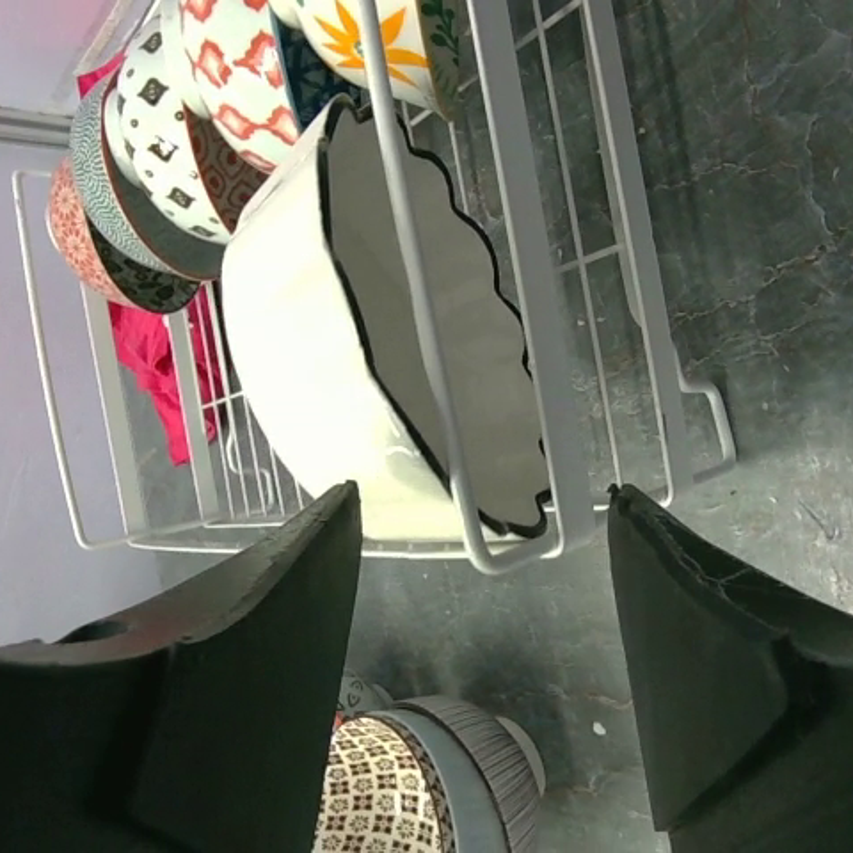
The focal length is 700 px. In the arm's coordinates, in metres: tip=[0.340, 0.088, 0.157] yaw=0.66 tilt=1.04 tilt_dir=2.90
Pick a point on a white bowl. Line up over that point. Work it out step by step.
White bowl: pixel (333, 356)
Spot straight below the gripper: (776, 435)
Offset right in the image ≈ -0.036 m
Offset up in the image ≈ 0.032 m
Image right, in the arm's axes = (cos(yaw), sin(yaw)) = (cos(0.66), sin(0.66)) = (0.790, 0.613)
Image up, in the arm's axes = (-sin(yaw), cos(yaw)) = (-0.613, 0.790)
Move = offset right × image right + offset up × image up = -0.036 × (0.790, 0.613) + 0.032 × (-0.613, 0.790) = (-0.048, 0.003) m
Target = tip + move = (0.340, 0.088) + (-0.048, 0.003) = (0.292, 0.091) m
Length of the move = √((-0.048)² + 0.003²) = 0.048 m
Lined up before moving (within 0.02 m)? 0.048 ≥ 0.02, so no
